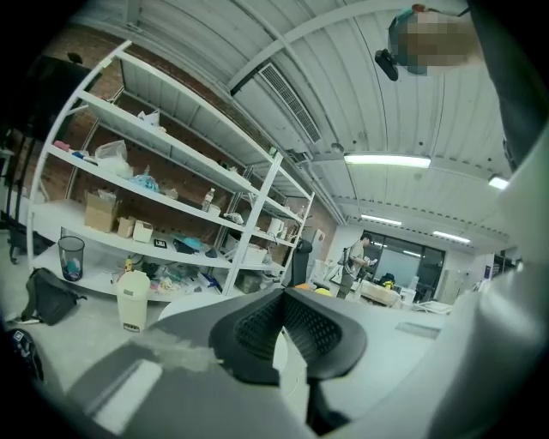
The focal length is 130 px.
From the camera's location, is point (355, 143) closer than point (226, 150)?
No

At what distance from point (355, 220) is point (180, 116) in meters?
5.388

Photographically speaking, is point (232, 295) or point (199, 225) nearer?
point (232, 295)

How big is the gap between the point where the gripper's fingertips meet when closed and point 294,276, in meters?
1.397

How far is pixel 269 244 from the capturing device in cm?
246.7

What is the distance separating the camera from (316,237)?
2608 mm

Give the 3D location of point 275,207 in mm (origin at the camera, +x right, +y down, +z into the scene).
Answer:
(-17, -194, 1782)

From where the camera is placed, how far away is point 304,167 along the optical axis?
7.753 feet

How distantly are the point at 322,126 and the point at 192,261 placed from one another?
2370mm

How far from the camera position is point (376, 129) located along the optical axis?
4.122 feet

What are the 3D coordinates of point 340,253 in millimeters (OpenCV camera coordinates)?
(2296, 1148, 4375)

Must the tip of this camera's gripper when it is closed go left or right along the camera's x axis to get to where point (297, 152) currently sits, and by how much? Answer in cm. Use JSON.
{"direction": "right", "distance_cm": 33.4}

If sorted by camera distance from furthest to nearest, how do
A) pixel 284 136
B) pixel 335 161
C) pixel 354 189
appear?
pixel 354 189
pixel 335 161
pixel 284 136

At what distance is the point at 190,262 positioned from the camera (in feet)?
3.143

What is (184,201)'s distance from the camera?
88.8 cm

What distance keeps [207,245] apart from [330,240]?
4.314 metres

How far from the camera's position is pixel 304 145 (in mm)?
1796

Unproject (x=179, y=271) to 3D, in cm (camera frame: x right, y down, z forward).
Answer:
(-104.6, 53.4, 115.2)

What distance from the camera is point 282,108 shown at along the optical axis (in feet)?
4.456

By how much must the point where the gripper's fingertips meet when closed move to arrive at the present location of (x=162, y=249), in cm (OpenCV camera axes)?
(-93.4, 17.4, 72.5)

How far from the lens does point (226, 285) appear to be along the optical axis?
1.261 m

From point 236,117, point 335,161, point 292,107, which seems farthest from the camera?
point 335,161

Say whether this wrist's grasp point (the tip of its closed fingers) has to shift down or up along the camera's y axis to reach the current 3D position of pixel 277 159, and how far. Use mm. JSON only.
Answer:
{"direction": "up", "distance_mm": 783}

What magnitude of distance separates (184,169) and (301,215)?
5.806 feet

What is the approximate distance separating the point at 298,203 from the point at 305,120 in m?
1.761

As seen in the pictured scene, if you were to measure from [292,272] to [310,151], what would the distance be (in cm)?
217.6

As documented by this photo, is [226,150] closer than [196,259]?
No
